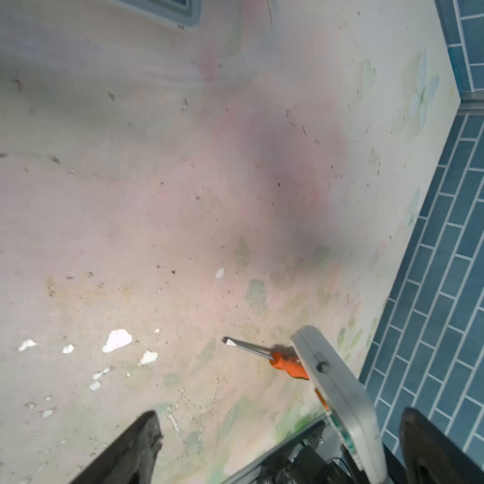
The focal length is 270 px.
my fingertips and the orange-handled screwdriver, less than 20 centimeters apart? Write 1 for yes and 0 for no. 0
